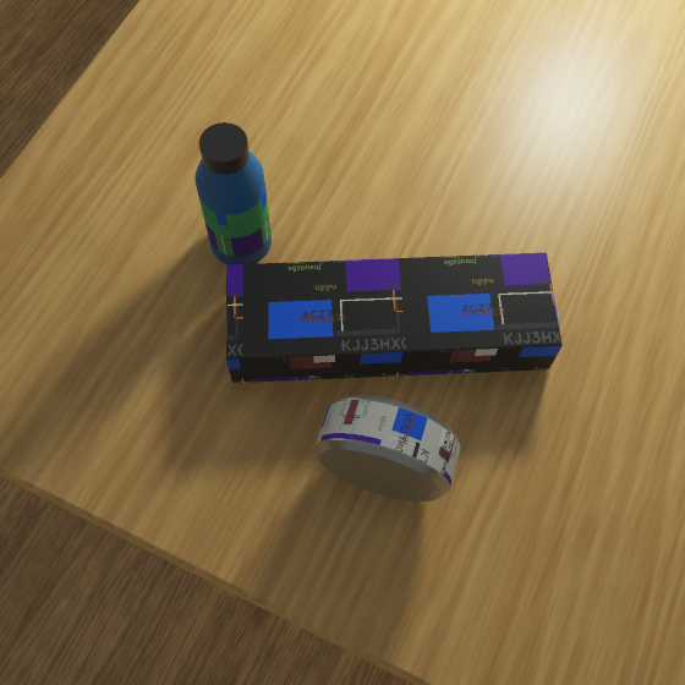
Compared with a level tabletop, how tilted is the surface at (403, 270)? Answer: 0°.
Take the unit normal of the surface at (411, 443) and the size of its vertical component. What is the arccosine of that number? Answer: 18°.
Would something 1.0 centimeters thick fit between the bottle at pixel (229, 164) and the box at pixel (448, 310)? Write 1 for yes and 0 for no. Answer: 1
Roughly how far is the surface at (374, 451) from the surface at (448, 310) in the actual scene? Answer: 12.9 centimeters.
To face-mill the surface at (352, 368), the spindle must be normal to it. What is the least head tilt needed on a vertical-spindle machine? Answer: 90°.
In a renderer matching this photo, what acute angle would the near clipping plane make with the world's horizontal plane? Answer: 25°.
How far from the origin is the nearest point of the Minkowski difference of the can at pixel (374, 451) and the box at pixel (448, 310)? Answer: 3.6 centimeters.
